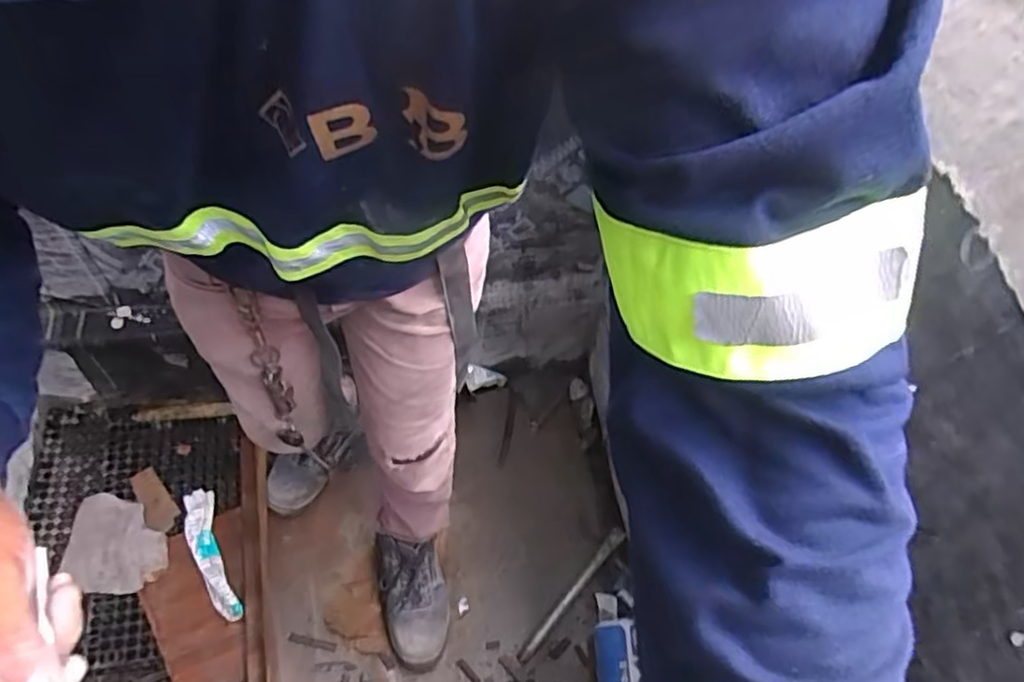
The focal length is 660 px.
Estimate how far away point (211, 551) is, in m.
1.24
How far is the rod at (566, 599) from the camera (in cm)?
123.7
